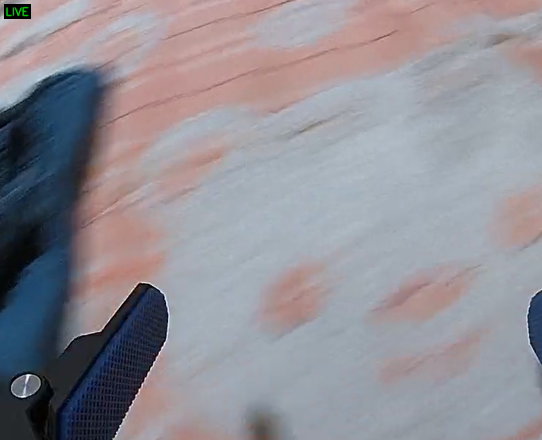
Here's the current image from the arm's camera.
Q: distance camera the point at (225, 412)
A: 14.9 centimeters
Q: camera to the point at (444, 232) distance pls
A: 15.5 centimeters
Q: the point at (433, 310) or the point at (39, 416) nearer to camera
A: the point at (39, 416)
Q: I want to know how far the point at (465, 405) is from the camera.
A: 12.0 centimeters
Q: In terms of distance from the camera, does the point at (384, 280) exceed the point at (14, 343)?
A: no
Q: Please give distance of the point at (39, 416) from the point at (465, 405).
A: 11.4 centimeters
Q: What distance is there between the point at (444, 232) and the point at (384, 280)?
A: 2.8 centimeters
